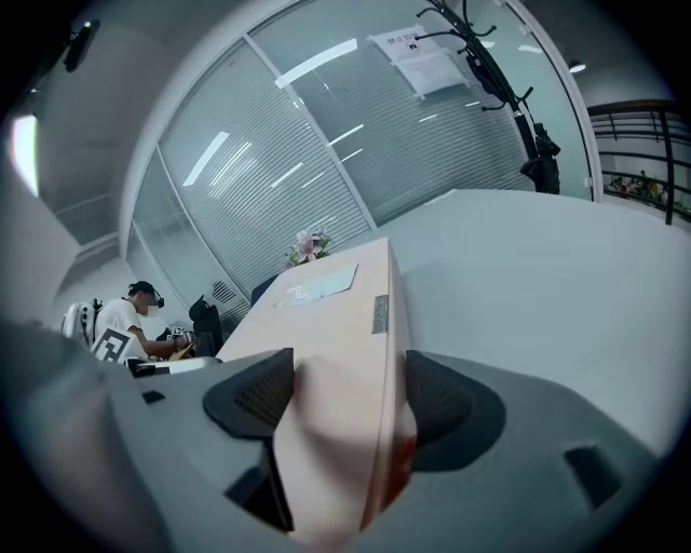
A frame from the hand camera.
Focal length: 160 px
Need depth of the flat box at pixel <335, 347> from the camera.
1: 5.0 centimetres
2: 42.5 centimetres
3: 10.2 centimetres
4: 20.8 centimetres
3
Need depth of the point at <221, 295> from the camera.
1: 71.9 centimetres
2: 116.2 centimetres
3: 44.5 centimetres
2
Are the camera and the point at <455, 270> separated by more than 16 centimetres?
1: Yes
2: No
1
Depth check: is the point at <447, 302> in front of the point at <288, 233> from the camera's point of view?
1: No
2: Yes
2
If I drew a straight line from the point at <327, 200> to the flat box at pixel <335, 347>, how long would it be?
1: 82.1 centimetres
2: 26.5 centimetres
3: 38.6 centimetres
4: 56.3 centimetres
1
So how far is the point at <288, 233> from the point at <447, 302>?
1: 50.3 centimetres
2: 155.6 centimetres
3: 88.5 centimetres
3
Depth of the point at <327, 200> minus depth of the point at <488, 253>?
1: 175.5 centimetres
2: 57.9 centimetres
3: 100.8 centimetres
2
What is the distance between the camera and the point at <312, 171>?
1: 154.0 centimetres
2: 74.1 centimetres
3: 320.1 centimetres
2
